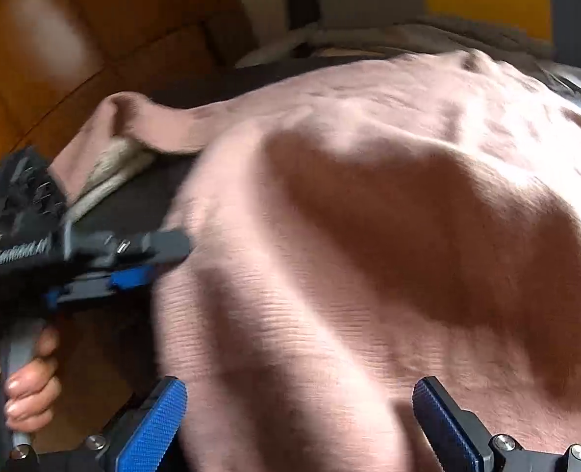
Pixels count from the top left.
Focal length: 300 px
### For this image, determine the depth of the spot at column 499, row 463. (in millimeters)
I'd say 49 mm.

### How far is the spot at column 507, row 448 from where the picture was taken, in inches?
2.0 in, roughly.

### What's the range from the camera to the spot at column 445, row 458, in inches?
The spot at column 445, row 458 sits about 2.8 in away.

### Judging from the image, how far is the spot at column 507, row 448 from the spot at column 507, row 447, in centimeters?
Around 0.1 cm.

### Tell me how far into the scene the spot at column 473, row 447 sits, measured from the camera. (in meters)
That's 0.058 m.

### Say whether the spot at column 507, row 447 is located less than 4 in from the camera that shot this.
yes

